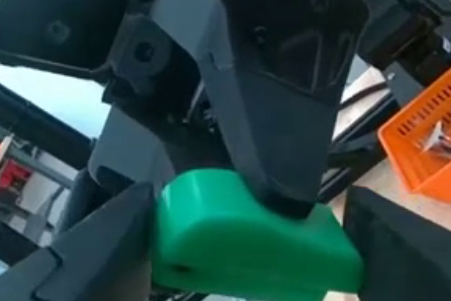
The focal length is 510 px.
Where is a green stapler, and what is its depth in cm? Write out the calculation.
Location: (248, 237)
Edges: (156, 223), (358, 251)
Apparent span = sqrt((358 - 156)**2 + (251 - 223)**2) = 204 px
True span ~ 3.8 cm
Depth = focal length * true span / apparent span = 510 * 3.8 / 204 = 9.5 cm
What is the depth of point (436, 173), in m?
0.531
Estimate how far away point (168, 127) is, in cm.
16.2
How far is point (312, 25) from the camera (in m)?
0.139
